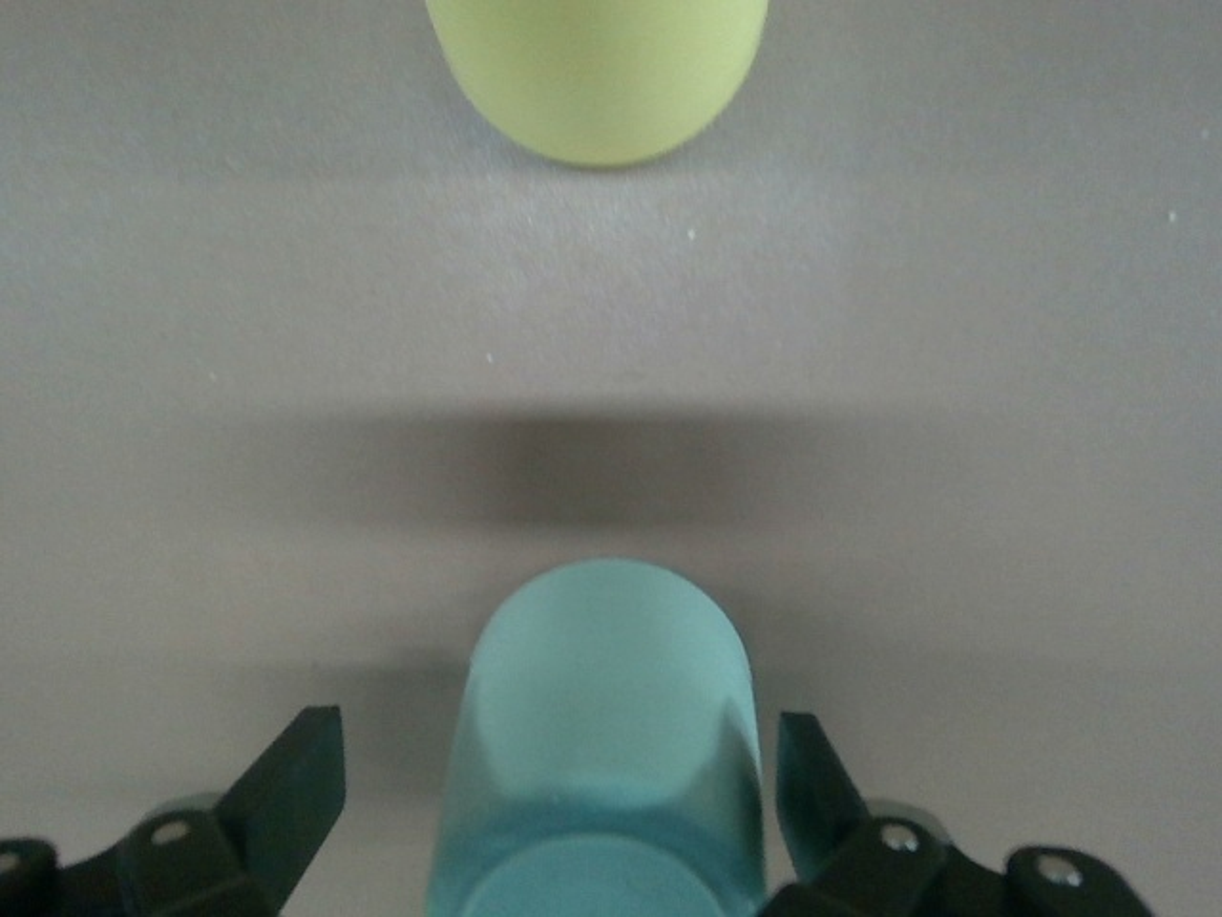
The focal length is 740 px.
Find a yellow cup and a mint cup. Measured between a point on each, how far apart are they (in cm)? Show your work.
Yellow cup: at (587, 81), depth ≈ 13.2 cm
Mint cup: at (604, 774), depth ≈ 11.5 cm
Offset in the image plane ≈ 11.7 cm
Depth offset = 13.2 - 11.5 = 1.7 cm
Distance = √(offset in the image plane² + depth offset²) = √(11.7² + 1.7²) = 11.8 cm
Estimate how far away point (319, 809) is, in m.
0.14
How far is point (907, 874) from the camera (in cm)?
9.8
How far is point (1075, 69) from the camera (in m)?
0.17
